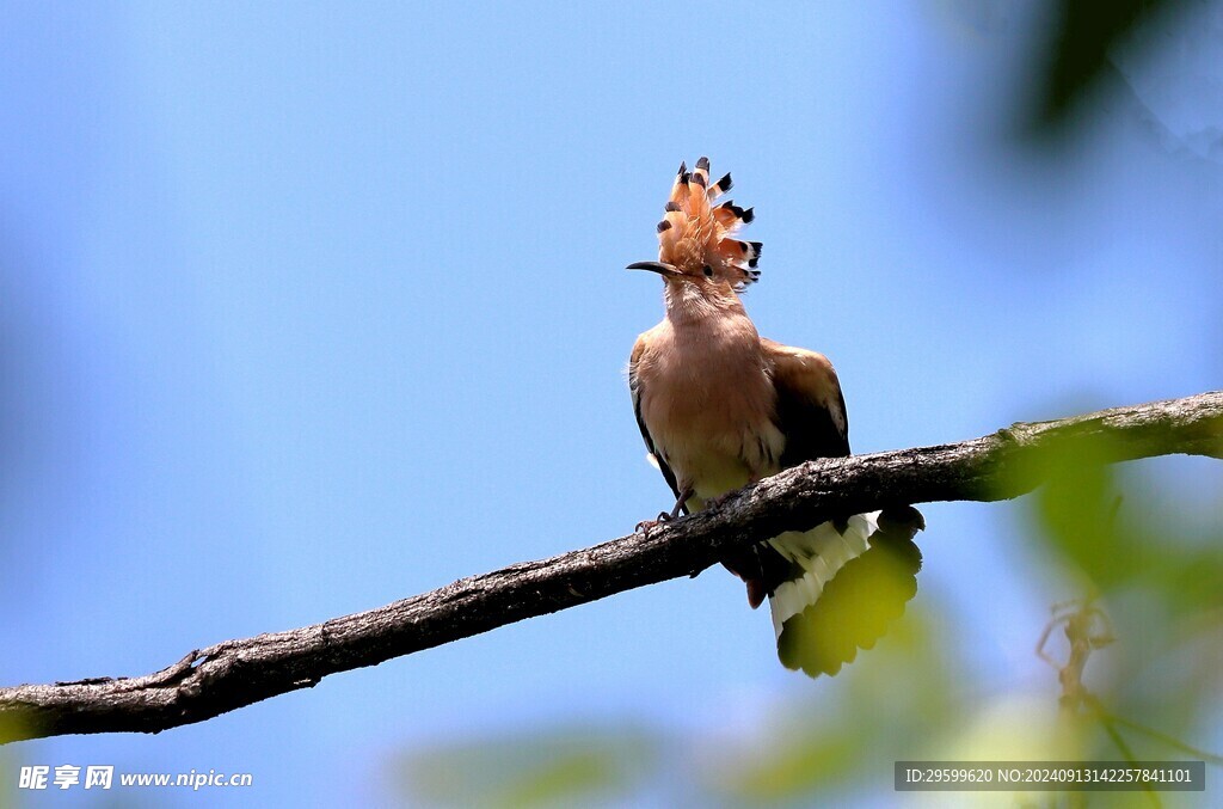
1. Can you tell how far the spot at (739, 523) is from the camera?
I'd estimate 29.3 inches.
2. Can you tell how far the spot at (1042, 106) is from the camera?
I'd estimate 14.6 inches.
3. Can you tell how far the hoopoe bird is from the camera?
I'd estimate 33.6 inches.
4. Can you tell how far the spot at (1069, 24) is from the camera?
I'd estimate 14.7 inches.
5. Can you tell how far the spot at (293, 650) is from the camera?
I'd estimate 28.8 inches.
6. How far off is the spot at (739, 523) from the hoopoe bird seen at (757, 434)?
approx 4.6 inches
7. Distance of the spot at (1042, 106) relative to the spot at (293, 650)?
Around 17.8 inches, point to point.
